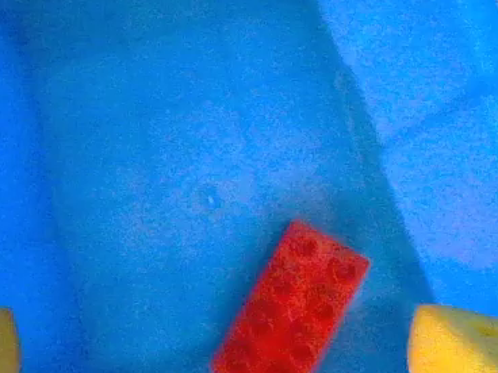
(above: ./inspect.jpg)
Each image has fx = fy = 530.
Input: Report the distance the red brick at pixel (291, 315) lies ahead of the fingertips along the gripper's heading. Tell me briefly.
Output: About 0.073 m, forward only.
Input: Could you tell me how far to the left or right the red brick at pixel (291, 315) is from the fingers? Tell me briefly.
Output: For the red brick at pixel (291, 315): 0.029 m right.
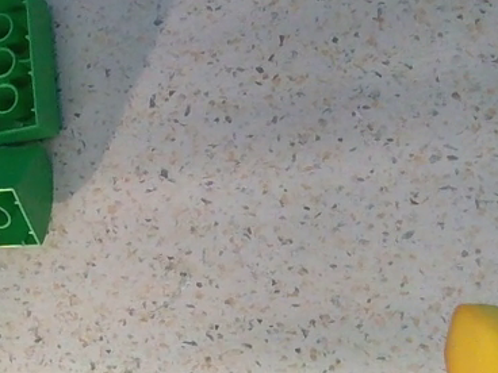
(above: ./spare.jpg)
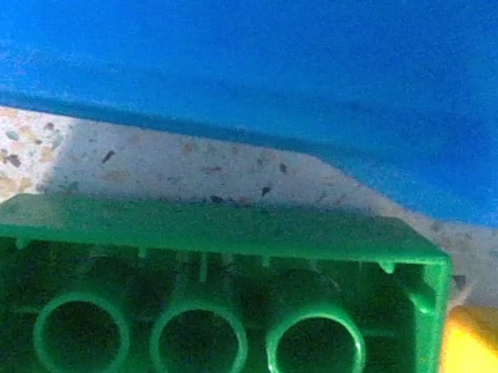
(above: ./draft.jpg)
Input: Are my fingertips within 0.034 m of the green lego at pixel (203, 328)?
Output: Yes
